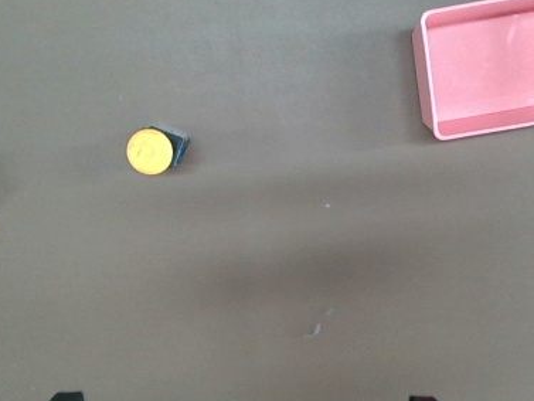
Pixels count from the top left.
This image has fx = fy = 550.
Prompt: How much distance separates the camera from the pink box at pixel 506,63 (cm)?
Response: 52.7

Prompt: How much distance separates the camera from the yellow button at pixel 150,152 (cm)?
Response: 46.5

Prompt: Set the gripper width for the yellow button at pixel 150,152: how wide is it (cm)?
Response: 4.0

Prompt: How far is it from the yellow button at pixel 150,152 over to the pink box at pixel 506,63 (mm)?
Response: 346

